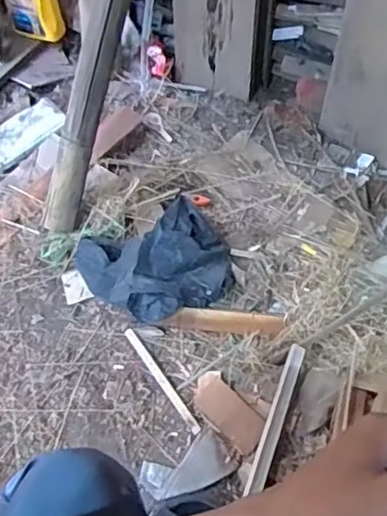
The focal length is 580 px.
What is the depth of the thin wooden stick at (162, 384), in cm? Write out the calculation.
Endpoints: (126, 329), (198, 433)
Actual size ≈ 19.4 cm
Size in the image = √((198 - 126)² + (433 - 329)²) = 126 px
Distance from the camera = focal length × actual size / size in the image = 580 × 19.4 / 126 = 89.3 cm
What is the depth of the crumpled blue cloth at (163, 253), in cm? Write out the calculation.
Endpoints: (94, 295), (223, 237)
Actual size ≈ 23.8 cm
Size in the image = √((223 - 94)² + (295 - 237)²) = 141 px
Distance from the camera = focal length × actual size / size in the image = 580 × 23.8 / 141 = 97.9 cm
